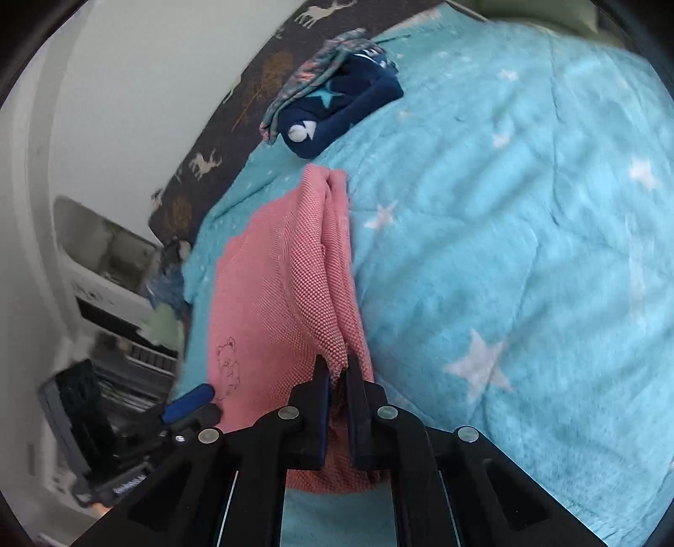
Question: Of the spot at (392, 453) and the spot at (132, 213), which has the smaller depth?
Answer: the spot at (392, 453)

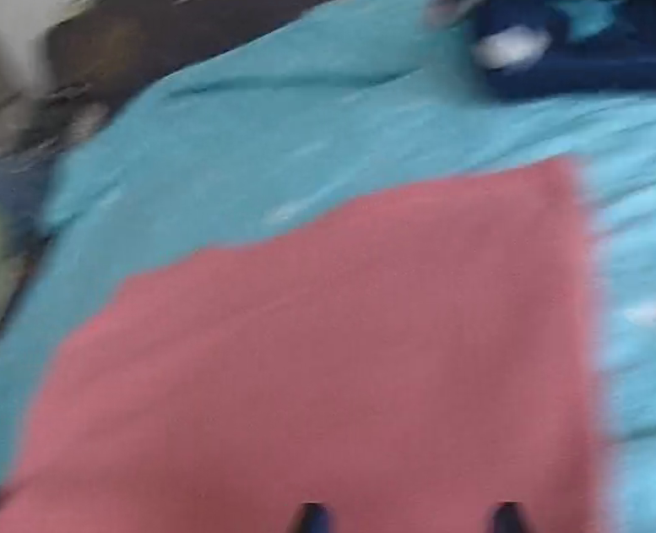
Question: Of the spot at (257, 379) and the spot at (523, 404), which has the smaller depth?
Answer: the spot at (523, 404)

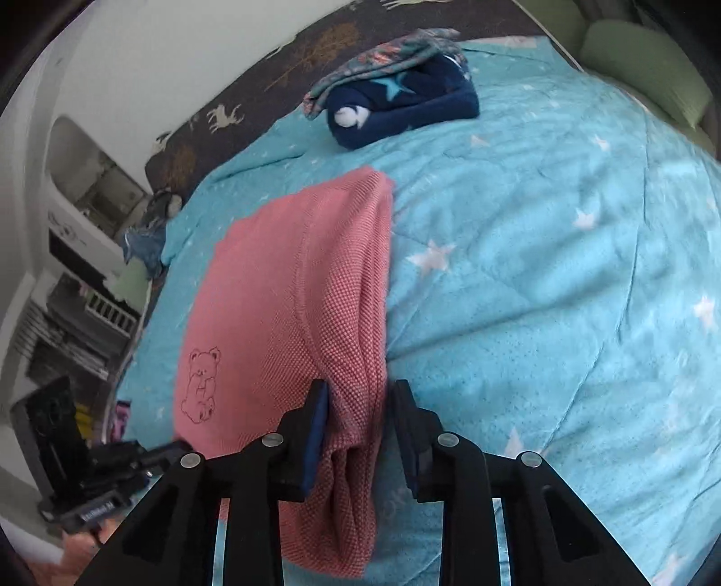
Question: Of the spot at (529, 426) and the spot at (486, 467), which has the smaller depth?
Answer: the spot at (486, 467)

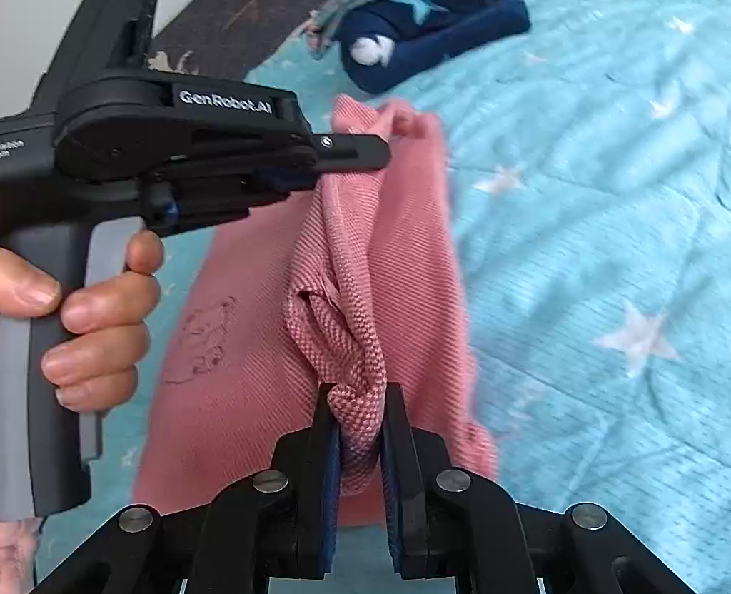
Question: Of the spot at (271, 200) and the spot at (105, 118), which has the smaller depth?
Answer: the spot at (105, 118)

